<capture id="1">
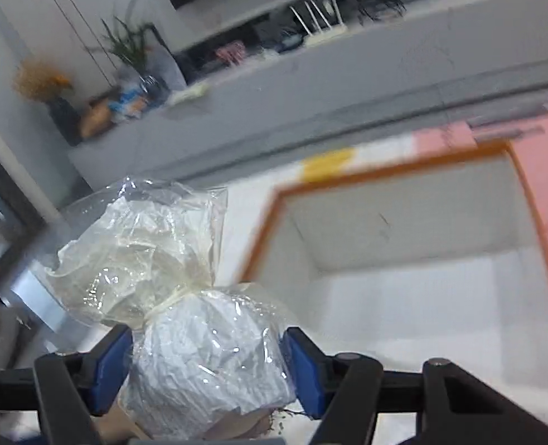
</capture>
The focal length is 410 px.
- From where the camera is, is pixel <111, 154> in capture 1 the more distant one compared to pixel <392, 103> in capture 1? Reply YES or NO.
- YES.
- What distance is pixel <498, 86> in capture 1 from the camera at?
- The depth of pixel <498, 86> in capture 1 is 1.36 meters.
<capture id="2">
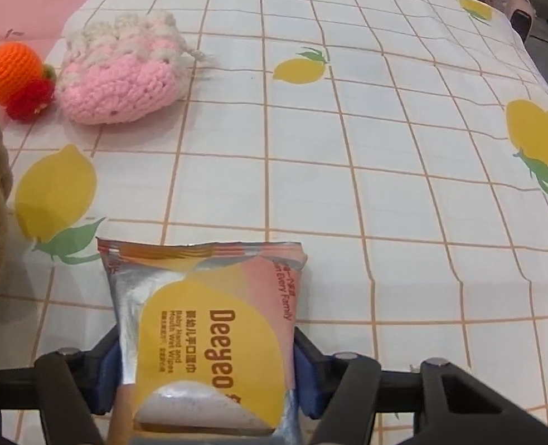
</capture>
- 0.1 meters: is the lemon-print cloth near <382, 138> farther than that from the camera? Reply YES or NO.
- YES.
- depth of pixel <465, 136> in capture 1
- Relative to the camera, pixel <465, 136> in capture 1 sits at a depth of 0.50 meters.
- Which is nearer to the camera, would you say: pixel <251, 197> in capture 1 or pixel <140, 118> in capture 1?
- Out of pixel <251, 197> in capture 1 and pixel <140, 118> in capture 1, closest to the camera is pixel <251, 197> in capture 1.
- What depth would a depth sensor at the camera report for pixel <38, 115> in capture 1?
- Looking through the camera, pixel <38, 115> in capture 1 is about 2.22 meters away.
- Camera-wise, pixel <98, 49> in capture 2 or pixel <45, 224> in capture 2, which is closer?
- Between pixel <45, 224> in capture 2 and pixel <98, 49> in capture 2, the nearer to the camera turns out to be pixel <45, 224> in capture 2.
